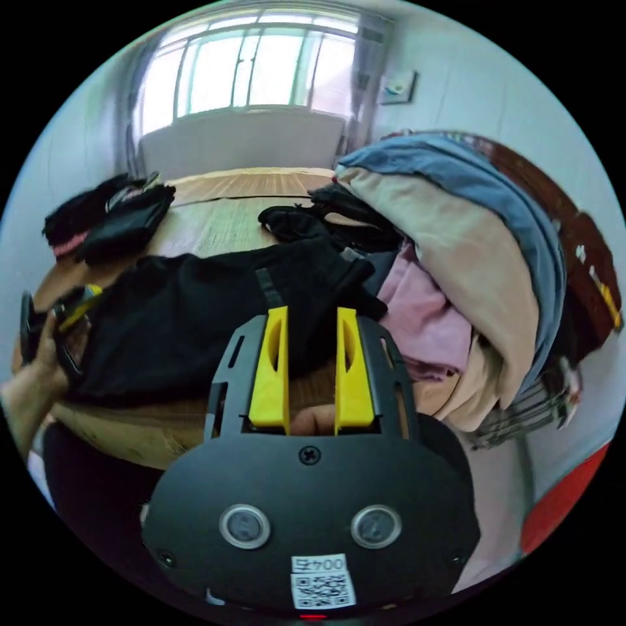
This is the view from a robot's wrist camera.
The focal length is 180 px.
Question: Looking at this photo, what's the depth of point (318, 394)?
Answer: 20.3 cm.

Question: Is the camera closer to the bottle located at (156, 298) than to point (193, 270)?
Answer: I can't tell, because I don't see any bottle.

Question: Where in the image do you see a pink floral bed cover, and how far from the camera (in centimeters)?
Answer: I don't see the pink floral bed cover anywhere in the frame.

